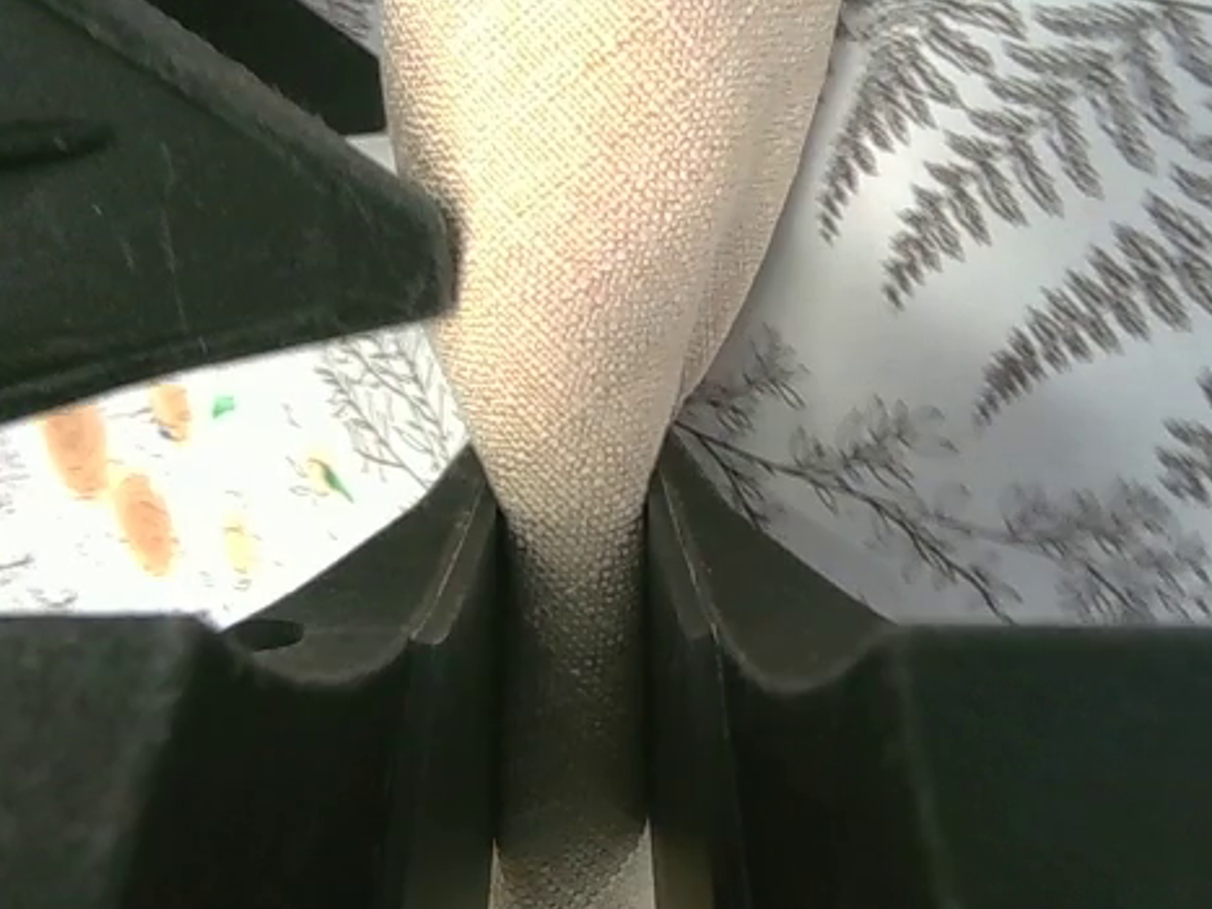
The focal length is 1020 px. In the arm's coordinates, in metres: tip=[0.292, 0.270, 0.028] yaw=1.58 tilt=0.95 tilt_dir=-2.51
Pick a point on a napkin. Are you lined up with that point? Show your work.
Napkin: at (613, 68)
Going straight down, the gripper lands at: (637, 424)
Gap right in the image ≈ 0.027 m, ignoring height (the point only appears left of the landing spot because of the viewpoint)
Gap up in the image ≈ 0.050 m
Image right, in the arm's axes = (cos(yaw), sin(yaw)) = (cos(1.58), sin(1.58)) = (-0.009, 1.000)
Image up, in the arm's axes = (-sin(yaw), cos(yaw)) = (-1.000, -0.009)
Move = gap right × image right + gap up × image up = 0.027 × (-0.009, 1.000) + 0.050 × (-1.000, -0.009) = (-0.050, 0.027) m
Target = tip + move = (0.292, 0.270) + (-0.050, 0.027) = (0.242, 0.297) m
Distance to move = √((-0.050)² + 0.027²) = 0.057 m
Lined up (within 0.02 m)? 0.057 ≥ 0.02, so no
